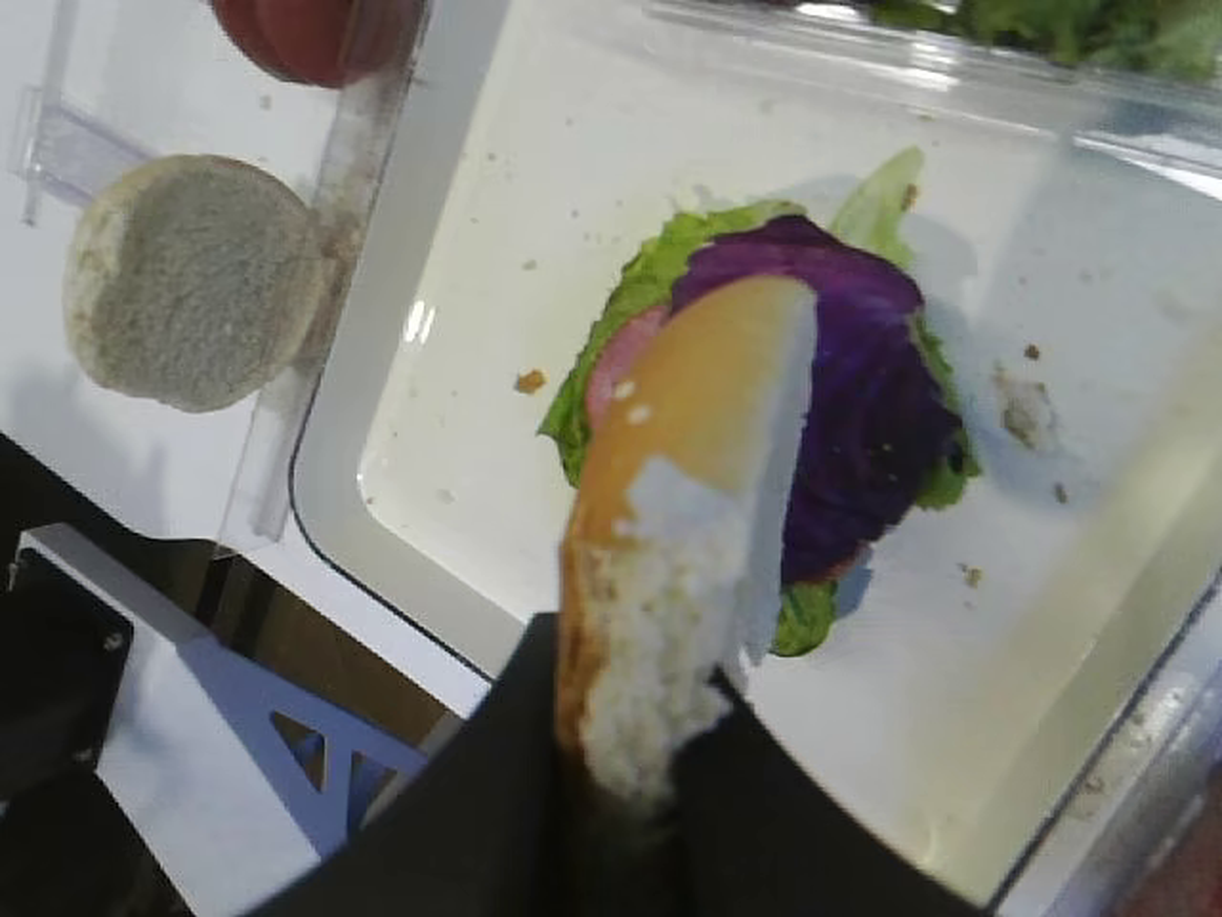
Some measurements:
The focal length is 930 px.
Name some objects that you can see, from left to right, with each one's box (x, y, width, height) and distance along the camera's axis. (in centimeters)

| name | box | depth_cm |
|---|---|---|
| clear plastic container | [10, 0, 418, 552] | 37.2 |
| white tray | [294, 0, 928, 904] | 23.8 |
| green lettuce leaf | [538, 201, 266, 284] | 26.1 |
| pink ham slice | [584, 306, 82, 124] | 24.9 |
| green lettuce leaf | [771, 583, 65, 74] | 25.9 |
| green lettuce leaf | [829, 147, 151, 363] | 25.6 |
| clear plastic container | [1001, 586, 221, 331] | 24.9 |

